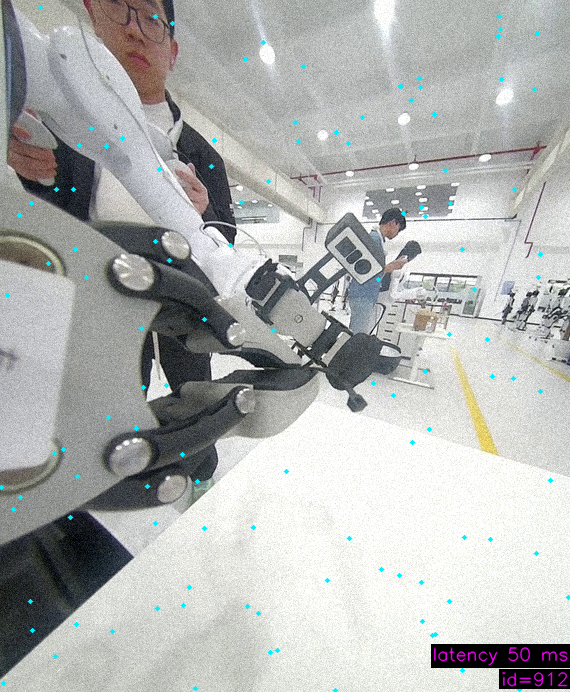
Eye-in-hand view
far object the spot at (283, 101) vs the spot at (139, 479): the spot at (283, 101)
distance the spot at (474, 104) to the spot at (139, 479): 6.6 m
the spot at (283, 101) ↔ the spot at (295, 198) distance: 1.9 m
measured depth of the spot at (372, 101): 4.1 m
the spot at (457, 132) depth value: 4.6 m
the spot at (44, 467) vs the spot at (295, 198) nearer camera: the spot at (44, 467)
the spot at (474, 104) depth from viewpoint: 4.0 m
